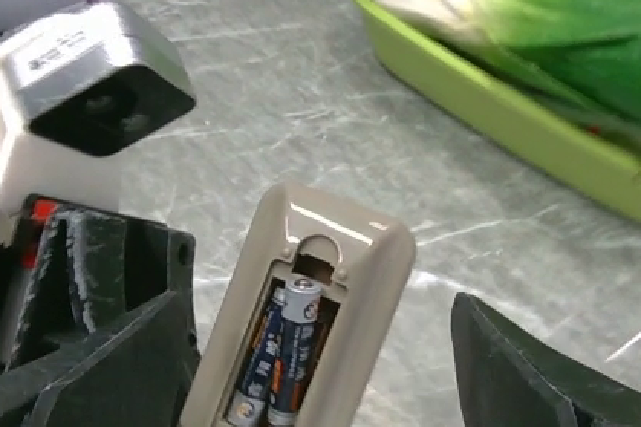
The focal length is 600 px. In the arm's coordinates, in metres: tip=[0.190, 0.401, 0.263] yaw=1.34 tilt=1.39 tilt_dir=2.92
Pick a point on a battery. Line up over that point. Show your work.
Battery: pixel (303, 291)
Going straight down, the gripper lands at: (320, 338)
Offset right in the picture ≈ -0.004 m
Offset up in the picture ≈ 0.010 m
Picture right, in the arm's axes = (cos(yaw), sin(yaw)) = (cos(1.34), sin(1.34)) = (0.229, 0.973)
Picture up, in the arm's axes = (-sin(yaw), cos(yaw)) = (-0.973, 0.229)
Move = offset right × picture right + offset up × picture up = -0.004 × (0.229, 0.973) + 0.010 × (-0.973, 0.229) = (-0.011, -0.002) m
New position = tip + move = (0.190, 0.401) + (-0.011, -0.002) = (0.179, 0.399) m
Length of the move = √((-0.011)² + (-0.002)²) = 0.011 m
Already lined up (within 0.02 m)? 0.011 < 0.02, so yes
